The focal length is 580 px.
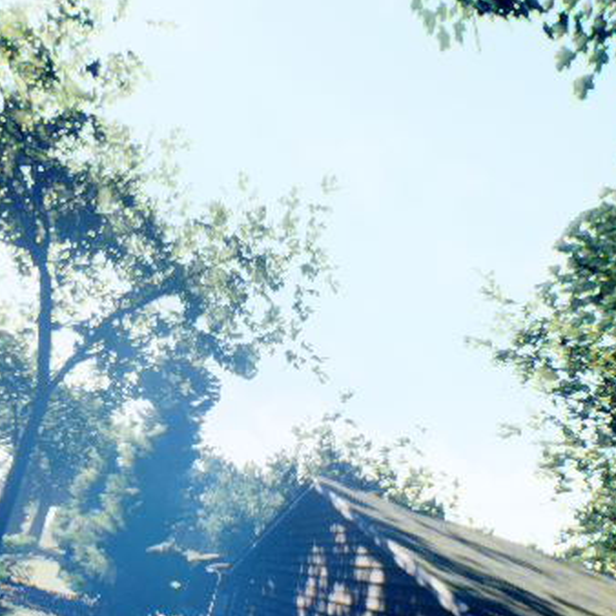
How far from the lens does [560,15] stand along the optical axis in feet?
34.5

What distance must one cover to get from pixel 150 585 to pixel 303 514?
18.4 metres

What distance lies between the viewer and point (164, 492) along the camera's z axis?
96.0 ft

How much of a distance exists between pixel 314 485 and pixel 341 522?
1.12 meters

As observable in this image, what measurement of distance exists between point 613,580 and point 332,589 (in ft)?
22.3

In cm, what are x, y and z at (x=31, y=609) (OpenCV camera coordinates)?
(-1422, 1553, 2649)

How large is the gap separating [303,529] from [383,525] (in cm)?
492

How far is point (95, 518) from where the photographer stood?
2714 centimetres

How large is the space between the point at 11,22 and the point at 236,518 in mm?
68096

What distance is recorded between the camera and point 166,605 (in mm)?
26588

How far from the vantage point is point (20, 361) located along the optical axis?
44.1 m

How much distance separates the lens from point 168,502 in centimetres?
2827

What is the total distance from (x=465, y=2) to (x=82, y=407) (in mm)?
47655

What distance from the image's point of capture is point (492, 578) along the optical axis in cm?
809

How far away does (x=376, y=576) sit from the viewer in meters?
9.34

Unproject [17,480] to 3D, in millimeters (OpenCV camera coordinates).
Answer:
(-9300, 5494, 16997)

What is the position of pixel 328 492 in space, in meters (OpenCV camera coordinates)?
(0.39, 3.68, 11.17)

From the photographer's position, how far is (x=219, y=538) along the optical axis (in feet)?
244
